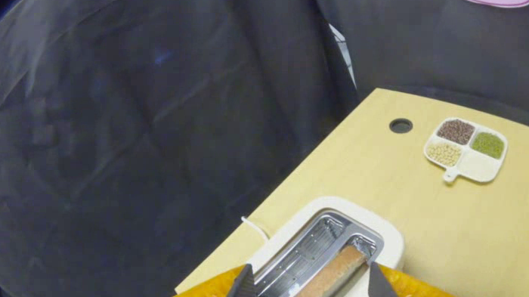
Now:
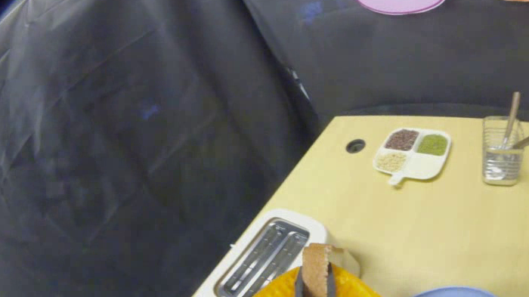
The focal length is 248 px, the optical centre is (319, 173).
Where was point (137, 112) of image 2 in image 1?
[153, 51]
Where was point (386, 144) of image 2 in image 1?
[439, 132]
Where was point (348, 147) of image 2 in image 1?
[392, 125]
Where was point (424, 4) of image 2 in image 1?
[506, 1]
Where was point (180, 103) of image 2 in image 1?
[206, 45]
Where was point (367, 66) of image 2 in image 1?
[428, 42]
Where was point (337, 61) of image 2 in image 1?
[395, 30]
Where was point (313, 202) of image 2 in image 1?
[350, 181]
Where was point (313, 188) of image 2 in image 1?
[349, 166]
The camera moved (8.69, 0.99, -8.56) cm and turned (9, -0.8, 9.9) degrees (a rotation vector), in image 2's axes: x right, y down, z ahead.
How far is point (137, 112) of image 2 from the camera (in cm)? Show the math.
Same point in image 1: (153, 51)
Lens distortion: too large to triangulate
Depth by eye ≈ 53.0 cm
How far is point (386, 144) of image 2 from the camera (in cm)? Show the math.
Same point in image 1: (439, 132)
Lens distortion: too large to triangulate
Depth by eye ≈ 58.6 cm
